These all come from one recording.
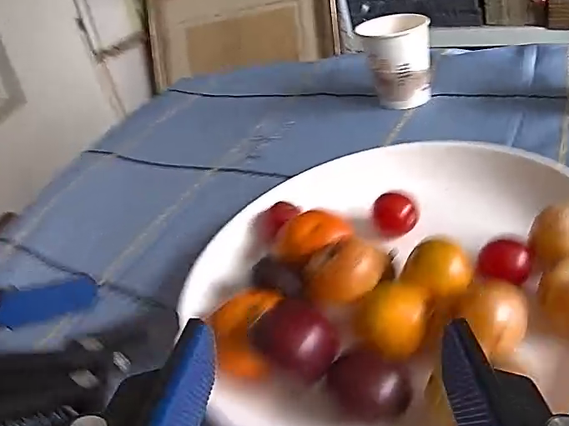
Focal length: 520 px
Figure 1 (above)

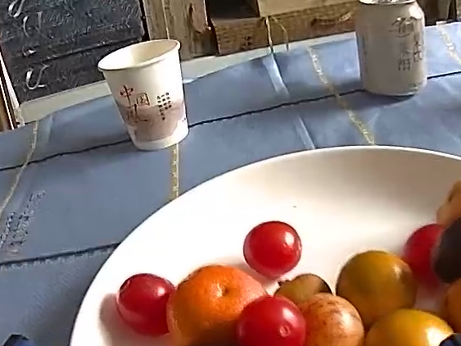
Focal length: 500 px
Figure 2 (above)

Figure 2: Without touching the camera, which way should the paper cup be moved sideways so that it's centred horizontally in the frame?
right
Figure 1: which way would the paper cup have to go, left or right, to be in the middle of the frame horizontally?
left
